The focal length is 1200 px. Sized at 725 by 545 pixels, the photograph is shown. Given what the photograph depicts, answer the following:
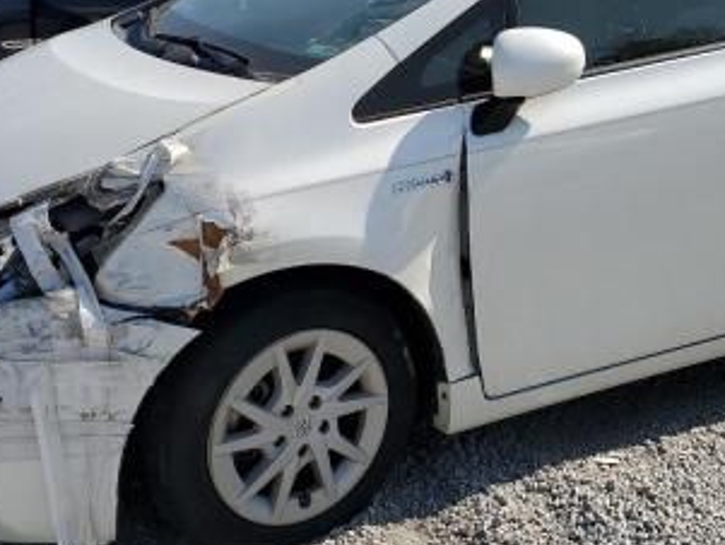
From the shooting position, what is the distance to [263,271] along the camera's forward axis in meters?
2.76

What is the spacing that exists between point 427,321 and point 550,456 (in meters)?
0.70

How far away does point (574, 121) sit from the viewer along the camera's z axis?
3025 mm

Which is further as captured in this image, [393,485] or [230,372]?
[393,485]

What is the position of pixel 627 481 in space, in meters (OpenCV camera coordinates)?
(0.72, 0.57, 3.25)

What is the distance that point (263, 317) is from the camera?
9.17 ft

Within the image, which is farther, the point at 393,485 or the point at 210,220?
the point at 393,485

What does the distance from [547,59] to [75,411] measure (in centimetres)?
135

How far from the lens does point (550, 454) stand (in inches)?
135

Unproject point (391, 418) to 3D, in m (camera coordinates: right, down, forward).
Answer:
(0.08, 0.37, 3.05)

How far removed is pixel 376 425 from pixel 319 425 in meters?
0.16

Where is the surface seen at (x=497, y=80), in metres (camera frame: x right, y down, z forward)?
(0.33, -0.46, 2.88)

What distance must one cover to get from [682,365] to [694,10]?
3.30ft

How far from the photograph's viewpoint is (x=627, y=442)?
347 cm

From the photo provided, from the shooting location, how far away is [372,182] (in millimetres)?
2859

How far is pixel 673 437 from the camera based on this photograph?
3.47m

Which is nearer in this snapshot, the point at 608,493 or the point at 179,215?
the point at 179,215

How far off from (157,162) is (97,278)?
289mm

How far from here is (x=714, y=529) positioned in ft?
9.83

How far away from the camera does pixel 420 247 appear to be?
291 cm

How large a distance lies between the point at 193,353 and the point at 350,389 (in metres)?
0.43
